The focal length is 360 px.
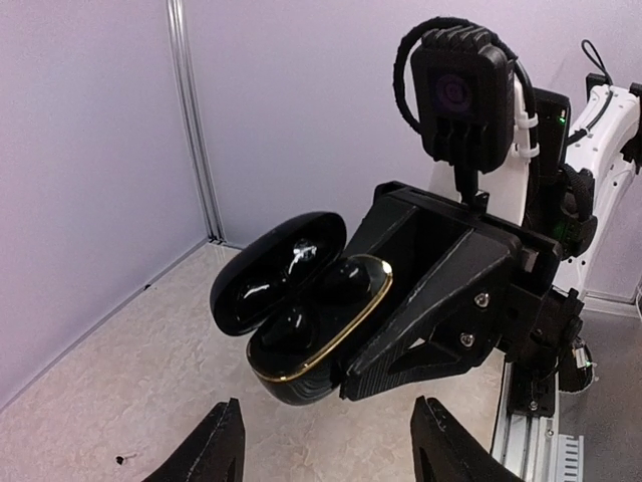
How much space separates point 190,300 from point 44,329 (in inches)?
12.23

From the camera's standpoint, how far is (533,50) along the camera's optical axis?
42.8cm

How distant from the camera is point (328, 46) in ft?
1.884

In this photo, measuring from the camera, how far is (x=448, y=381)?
17.93 inches

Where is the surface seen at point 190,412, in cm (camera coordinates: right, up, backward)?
(-18.7, -24.1, -43.8)

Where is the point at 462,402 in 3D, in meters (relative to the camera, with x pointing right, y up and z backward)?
(0.190, -0.217, -0.421)

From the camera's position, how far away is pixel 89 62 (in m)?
0.515

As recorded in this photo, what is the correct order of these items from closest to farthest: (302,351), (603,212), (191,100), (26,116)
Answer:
(302,351) → (603,212) → (26,116) → (191,100)

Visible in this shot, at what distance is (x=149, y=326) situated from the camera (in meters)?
0.600

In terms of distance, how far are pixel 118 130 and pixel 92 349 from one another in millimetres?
436

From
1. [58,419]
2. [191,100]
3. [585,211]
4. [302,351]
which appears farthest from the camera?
[191,100]

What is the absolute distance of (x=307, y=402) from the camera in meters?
0.100

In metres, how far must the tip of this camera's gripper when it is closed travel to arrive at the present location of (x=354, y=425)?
0.370

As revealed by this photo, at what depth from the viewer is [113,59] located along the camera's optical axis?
0.560m

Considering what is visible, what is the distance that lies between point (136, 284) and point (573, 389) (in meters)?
0.862

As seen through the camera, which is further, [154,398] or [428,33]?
[154,398]

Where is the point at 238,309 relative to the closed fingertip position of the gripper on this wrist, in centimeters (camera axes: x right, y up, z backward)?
(-2.6, 3.1, -0.7)

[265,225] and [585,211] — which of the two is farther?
[265,225]

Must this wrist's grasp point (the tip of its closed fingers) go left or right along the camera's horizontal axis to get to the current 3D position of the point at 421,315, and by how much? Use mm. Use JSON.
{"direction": "right", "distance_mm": 31}

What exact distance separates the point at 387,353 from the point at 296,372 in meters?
0.030

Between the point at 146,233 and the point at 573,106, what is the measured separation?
2.866 ft

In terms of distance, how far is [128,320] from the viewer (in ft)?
2.019

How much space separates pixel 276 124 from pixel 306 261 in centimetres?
64.4

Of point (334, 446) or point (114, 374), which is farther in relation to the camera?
point (114, 374)

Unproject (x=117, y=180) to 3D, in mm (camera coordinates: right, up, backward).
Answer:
(-422, 126, -642)

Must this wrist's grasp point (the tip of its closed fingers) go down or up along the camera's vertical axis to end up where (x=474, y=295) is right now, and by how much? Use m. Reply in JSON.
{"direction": "up", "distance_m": 0.031}

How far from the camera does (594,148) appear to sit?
0.815 feet
